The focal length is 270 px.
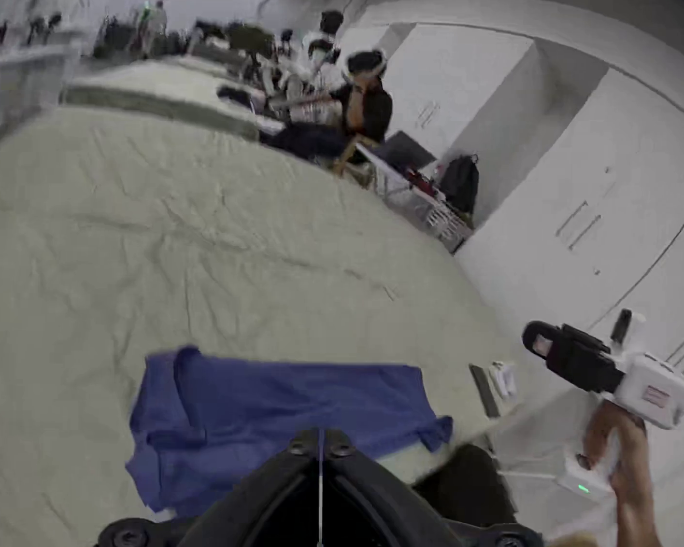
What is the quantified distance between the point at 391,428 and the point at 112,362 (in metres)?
0.398

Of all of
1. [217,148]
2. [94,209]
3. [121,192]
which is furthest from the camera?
[217,148]

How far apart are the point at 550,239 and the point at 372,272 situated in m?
1.258

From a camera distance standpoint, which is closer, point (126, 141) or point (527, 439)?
point (126, 141)

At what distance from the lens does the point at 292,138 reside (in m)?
1.731

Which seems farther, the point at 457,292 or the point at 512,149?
the point at 512,149

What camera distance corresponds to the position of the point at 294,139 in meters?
1.711

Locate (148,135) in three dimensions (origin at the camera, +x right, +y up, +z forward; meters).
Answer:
(-0.557, 0.431, 0.618)

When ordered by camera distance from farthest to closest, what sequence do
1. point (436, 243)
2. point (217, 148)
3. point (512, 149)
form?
point (512, 149) → point (436, 243) → point (217, 148)

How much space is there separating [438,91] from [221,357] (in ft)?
9.033

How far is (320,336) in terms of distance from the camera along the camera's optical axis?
0.445m

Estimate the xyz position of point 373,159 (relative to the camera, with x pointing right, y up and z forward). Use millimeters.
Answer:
(169, 611, 1394)

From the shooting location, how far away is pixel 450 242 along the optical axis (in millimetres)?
2023

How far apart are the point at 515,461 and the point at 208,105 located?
2.541m

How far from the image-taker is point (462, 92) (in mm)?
1896

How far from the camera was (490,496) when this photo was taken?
31.1 centimetres

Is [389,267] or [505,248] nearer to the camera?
[389,267]

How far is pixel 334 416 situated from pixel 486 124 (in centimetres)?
239.5

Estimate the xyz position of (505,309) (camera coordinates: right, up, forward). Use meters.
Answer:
(0.962, -0.186, 1.429)

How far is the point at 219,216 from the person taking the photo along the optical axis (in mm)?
523

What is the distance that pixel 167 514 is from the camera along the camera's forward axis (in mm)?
148

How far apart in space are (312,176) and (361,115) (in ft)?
2.901

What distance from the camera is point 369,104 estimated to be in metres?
1.553
